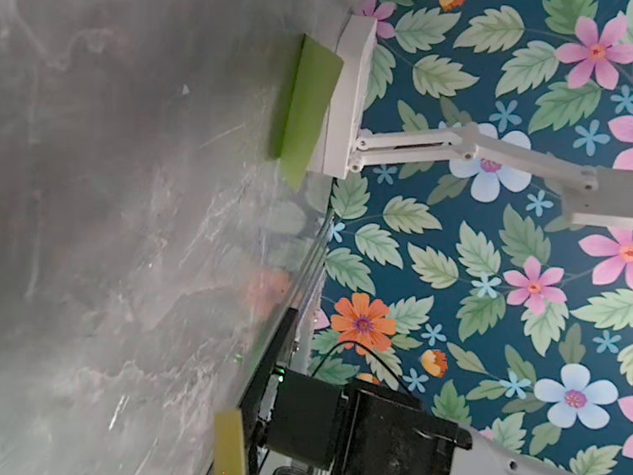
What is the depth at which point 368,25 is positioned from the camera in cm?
51.3

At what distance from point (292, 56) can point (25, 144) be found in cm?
24.0

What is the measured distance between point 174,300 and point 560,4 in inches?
22.30

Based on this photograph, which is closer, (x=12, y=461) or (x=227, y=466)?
(x=227, y=466)

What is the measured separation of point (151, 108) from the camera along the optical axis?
170mm

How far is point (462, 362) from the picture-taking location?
0.81 metres

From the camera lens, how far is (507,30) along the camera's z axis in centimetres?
64.4

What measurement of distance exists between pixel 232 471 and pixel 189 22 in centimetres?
14.1

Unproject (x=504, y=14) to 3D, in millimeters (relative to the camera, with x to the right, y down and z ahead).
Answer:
(202, -231, 639)

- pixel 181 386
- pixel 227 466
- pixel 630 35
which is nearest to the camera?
pixel 227 466

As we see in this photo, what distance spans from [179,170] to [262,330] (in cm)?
26.7

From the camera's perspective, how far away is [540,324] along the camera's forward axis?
30.10 inches

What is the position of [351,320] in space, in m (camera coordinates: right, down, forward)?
(0.043, 0.107, 0.819)

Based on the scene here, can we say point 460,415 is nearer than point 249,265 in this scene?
No

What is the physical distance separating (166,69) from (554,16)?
57.4cm

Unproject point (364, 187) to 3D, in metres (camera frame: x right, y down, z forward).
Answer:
(0.057, -0.063, 0.744)

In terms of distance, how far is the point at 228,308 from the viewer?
0.33 meters

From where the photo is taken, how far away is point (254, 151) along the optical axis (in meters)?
0.30

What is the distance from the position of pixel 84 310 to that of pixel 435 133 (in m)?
0.46

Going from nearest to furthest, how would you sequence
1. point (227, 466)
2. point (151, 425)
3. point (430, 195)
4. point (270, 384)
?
point (227, 466), point (151, 425), point (270, 384), point (430, 195)

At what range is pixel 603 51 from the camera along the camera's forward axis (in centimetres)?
63.7

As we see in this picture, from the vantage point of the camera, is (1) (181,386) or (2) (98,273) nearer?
(2) (98,273)

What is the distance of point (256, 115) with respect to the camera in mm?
289
